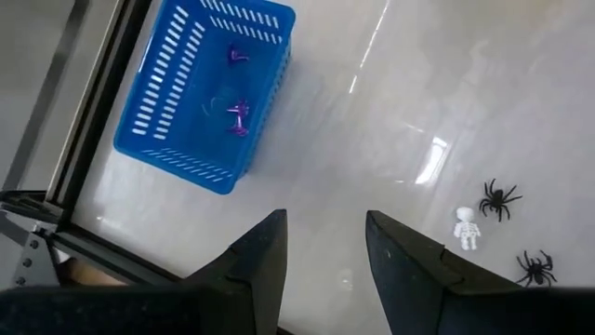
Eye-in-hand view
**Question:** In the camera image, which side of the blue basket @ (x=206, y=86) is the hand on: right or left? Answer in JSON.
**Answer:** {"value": "right"}

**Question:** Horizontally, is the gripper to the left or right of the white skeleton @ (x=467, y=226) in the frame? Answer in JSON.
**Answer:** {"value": "left"}

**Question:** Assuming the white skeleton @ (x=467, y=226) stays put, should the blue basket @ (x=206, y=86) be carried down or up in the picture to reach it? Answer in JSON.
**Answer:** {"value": "down"}

